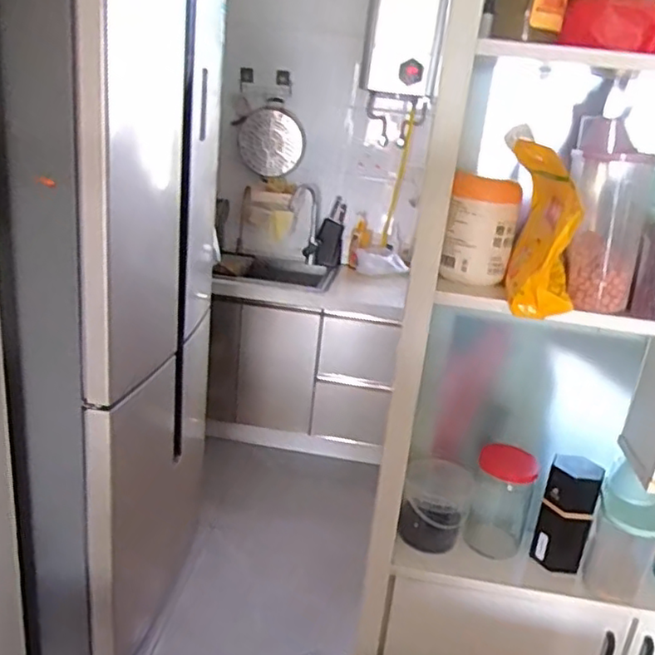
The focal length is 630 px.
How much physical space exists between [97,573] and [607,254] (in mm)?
1315

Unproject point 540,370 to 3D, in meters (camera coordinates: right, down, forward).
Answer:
(0.375, 0.075, 1.104)

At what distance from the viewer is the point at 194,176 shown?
1.57 metres

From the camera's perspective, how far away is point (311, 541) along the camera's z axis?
1920 millimetres

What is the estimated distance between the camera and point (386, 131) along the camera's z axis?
2471 millimetres

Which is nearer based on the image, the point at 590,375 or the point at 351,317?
the point at 590,375

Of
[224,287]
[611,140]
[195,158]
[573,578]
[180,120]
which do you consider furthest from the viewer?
[224,287]

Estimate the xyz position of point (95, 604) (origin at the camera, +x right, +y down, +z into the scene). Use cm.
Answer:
(-55.9, 66.7, 151.1)

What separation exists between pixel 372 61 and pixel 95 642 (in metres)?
2.06

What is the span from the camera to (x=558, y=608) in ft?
3.33

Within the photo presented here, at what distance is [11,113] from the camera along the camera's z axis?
106.3 cm

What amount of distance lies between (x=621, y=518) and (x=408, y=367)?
1.361 feet

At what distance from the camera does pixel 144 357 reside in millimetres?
1469

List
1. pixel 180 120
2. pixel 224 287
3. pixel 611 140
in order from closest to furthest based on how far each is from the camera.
pixel 611 140 < pixel 180 120 < pixel 224 287

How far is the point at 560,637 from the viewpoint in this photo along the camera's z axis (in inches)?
39.85

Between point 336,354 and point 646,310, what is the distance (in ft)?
5.42

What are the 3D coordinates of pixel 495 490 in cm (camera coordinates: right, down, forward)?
(27.8, 26.8, 103.6)

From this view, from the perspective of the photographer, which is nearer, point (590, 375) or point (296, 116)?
point (590, 375)

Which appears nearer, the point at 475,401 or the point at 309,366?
the point at 475,401

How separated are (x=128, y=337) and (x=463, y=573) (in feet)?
2.93

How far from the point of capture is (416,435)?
1.09 m

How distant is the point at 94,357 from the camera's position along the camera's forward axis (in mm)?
1260

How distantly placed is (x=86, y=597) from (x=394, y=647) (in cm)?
82.1
